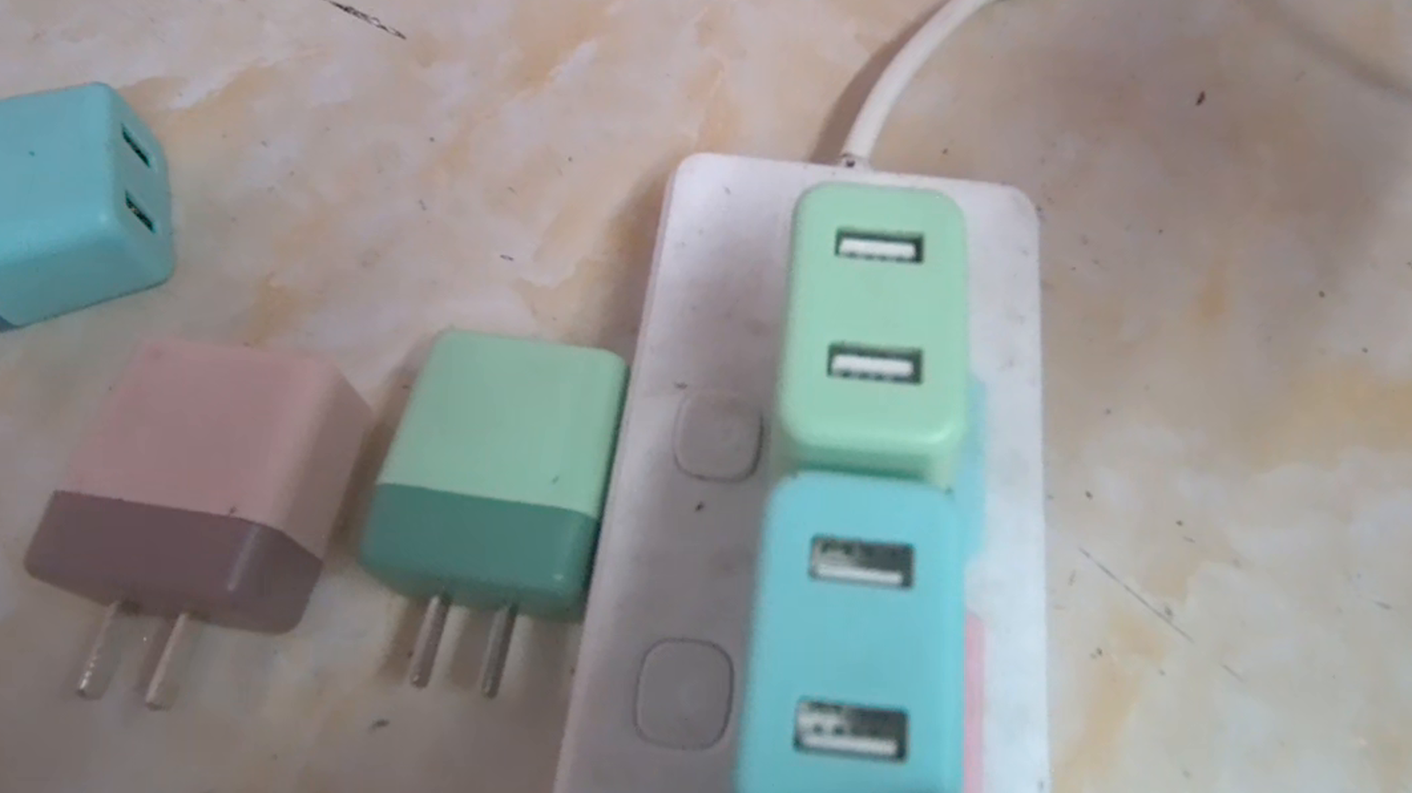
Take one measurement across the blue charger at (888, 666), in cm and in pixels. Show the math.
True size ≈ 2.5 cm
Edges: (749, 653), (964, 674)
Size in pixels = √((964 − 749)² + (674 − 653)²) = 216 px
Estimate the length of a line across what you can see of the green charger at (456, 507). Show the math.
True size ≈ 4.0 cm
Edges: (374, 491), (596, 535)
Size in pixels = √((596 − 374)² + (535 − 491)²) = 226 px
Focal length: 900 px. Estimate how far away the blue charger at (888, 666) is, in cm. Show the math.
Distance = focal length × true size ÷ size in pixels = 900 × 2.5 ÷ 216 = 10.4 cm
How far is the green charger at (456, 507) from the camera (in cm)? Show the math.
Distance = focal length × true size ÷ size in pixels = 900 × 4.0 ÷ 226 = 15.9 cm
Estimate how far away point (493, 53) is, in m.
0.24
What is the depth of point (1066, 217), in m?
0.22
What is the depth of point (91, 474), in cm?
15.9
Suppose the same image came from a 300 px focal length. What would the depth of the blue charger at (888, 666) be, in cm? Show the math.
Distance = focal length × true size ÷ size in pixels = 300 × 2.5 ÷ 216 = 3.5 cm
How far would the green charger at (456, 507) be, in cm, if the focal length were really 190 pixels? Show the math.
Distance = focal length × true size ÷ size in pixels = 190 × 4.0 ÷ 226 = 3.4 cm
